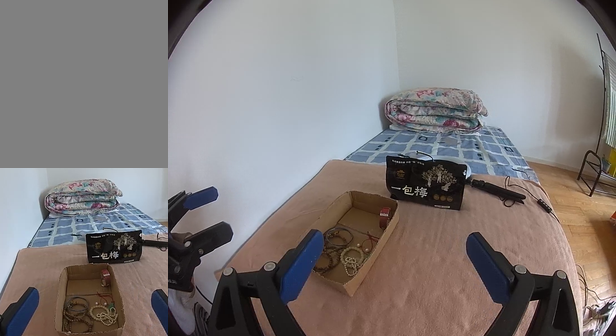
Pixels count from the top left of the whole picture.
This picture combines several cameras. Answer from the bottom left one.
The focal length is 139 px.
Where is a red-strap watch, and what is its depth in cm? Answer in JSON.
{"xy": [106, 278], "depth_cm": 44.2}
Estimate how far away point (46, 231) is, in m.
1.012
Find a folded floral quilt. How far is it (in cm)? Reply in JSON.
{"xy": [82, 197], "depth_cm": 123.0}
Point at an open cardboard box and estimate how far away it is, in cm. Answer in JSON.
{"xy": [59, 297], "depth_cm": 38.1}
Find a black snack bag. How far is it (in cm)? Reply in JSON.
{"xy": [114, 250], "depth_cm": 57.1}
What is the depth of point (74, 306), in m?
0.405
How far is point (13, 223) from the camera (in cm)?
63.8
